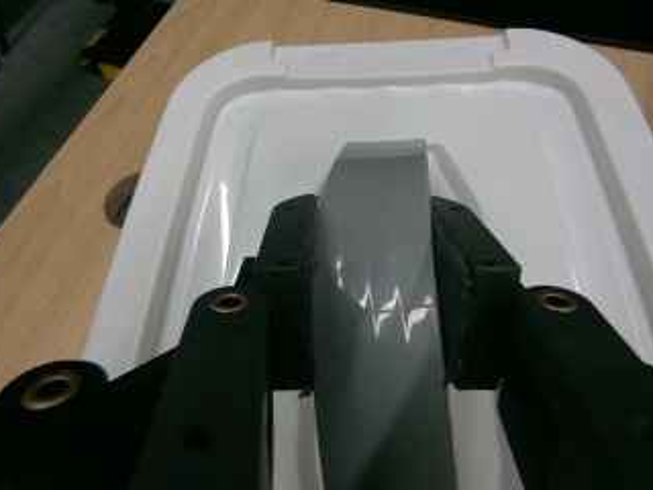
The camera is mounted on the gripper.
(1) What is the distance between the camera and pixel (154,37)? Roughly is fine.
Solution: Its depth is about 41 cm.
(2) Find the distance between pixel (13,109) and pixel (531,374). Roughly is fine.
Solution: Looks like 166 cm.
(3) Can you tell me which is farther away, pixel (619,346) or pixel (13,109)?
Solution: I'd go with pixel (13,109).
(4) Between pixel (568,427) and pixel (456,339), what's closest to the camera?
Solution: Pixel (568,427), I think.
